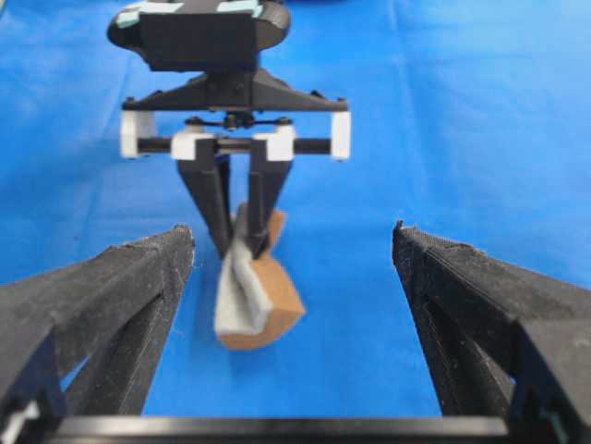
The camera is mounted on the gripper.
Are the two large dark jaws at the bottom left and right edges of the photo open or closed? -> They are open, with a wide gap between them.
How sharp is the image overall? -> Somewhat soft and blurry
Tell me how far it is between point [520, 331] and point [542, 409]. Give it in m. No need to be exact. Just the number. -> 0.01
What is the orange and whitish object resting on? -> It is resting on a blue surface.
